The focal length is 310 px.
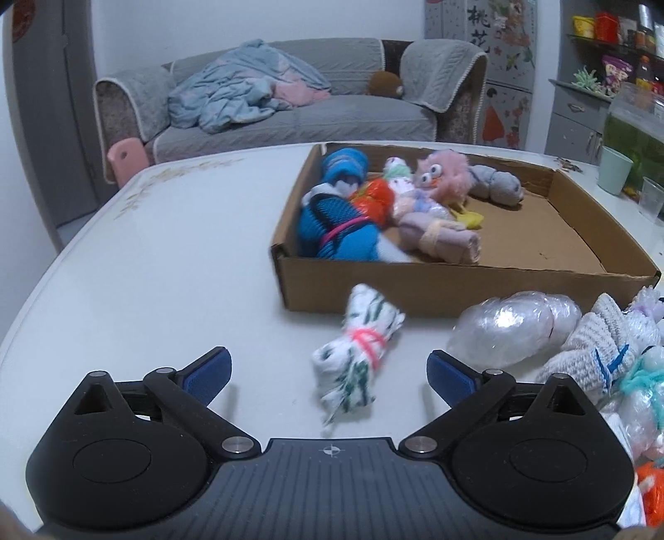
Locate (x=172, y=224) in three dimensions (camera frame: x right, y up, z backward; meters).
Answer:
(-0.176, 0.063, -0.311)

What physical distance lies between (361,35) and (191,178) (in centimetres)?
160.1

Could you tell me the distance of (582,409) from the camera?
0.06m

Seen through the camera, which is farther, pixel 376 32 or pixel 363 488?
pixel 376 32

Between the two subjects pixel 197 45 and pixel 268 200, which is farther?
pixel 197 45

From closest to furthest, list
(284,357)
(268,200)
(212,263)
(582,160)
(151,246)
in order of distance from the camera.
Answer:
(284,357) < (212,263) < (151,246) < (268,200) < (582,160)

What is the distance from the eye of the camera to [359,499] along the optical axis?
0.04 metres

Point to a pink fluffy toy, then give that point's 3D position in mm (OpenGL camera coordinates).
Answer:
(442, 172), at (115, 111, -291)

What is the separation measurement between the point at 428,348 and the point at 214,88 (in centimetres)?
137.7

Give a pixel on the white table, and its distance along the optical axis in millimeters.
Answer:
(165, 258), 263 millimeters

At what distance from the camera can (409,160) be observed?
1.143 ft

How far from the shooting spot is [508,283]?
167 millimetres

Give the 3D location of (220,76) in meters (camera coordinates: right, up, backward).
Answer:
(-0.495, 0.920, -1.115)

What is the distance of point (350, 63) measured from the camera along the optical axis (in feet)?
4.50

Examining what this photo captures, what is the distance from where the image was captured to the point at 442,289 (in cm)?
17.8

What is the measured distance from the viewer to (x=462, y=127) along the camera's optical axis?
116.5 cm

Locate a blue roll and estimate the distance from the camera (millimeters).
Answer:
(332, 224), 197 millimeters

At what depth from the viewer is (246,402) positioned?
0.510 feet

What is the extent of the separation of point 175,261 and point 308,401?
0.598 ft

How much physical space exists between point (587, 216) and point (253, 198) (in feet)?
1.30

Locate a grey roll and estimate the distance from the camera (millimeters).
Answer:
(496, 185), 303 millimeters
